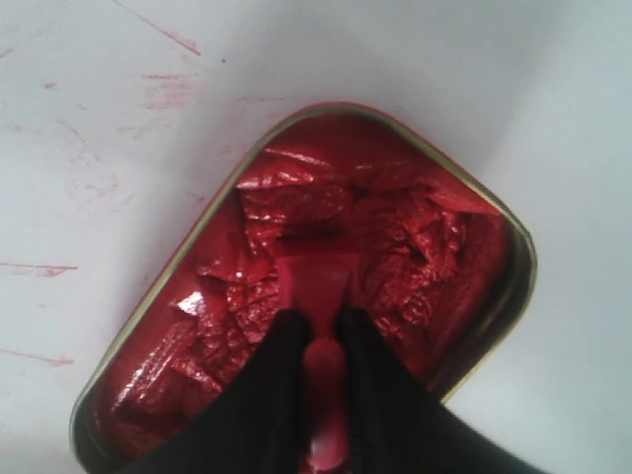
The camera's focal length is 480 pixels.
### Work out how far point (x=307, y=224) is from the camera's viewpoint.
120 mm

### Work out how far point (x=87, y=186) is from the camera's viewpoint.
143 mm

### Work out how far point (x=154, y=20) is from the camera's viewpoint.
136 mm

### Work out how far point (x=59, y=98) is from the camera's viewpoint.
136 mm

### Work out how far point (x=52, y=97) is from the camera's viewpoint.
136 mm

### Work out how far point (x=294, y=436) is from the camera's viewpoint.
94 mm

